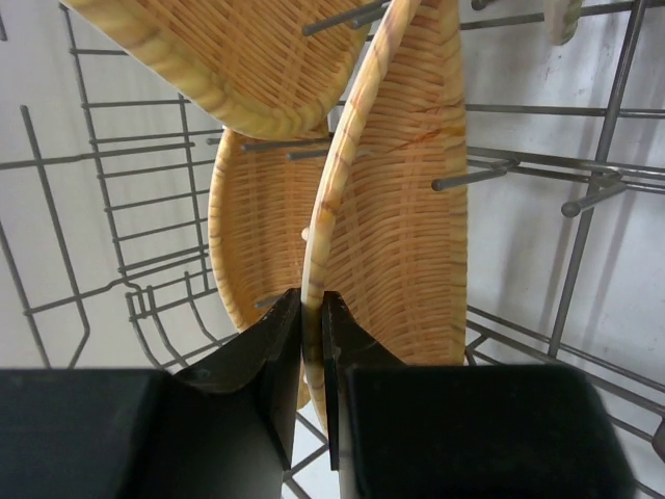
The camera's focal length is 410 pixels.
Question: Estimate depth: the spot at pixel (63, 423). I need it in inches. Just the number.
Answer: 1.2

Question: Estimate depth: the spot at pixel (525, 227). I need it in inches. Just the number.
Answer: 9.4

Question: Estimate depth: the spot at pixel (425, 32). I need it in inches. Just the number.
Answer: 5.4

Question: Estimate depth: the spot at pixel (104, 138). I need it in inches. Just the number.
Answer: 13.9

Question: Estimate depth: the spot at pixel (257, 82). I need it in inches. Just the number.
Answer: 6.7

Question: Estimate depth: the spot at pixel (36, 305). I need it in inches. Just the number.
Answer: 13.7

